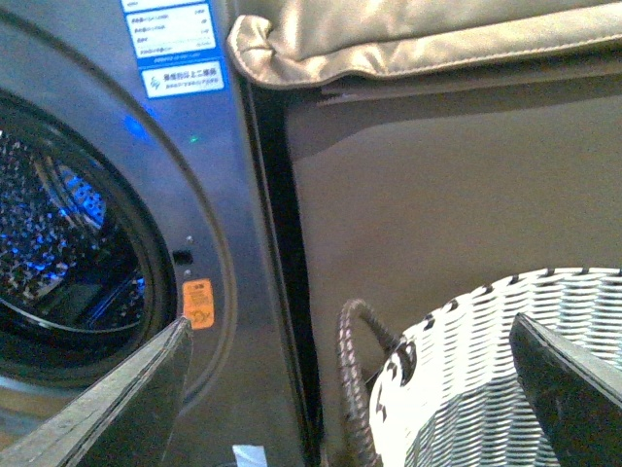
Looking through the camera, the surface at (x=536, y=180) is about 32 centimeters away.
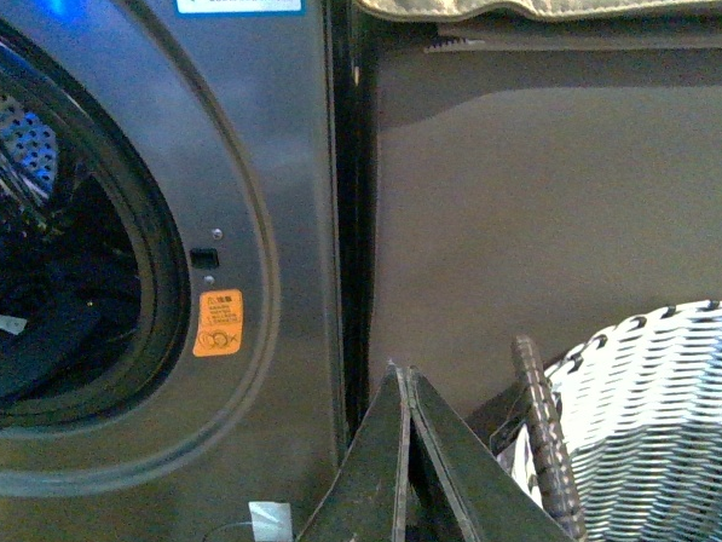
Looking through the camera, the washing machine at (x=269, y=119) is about 26 centimeters away.
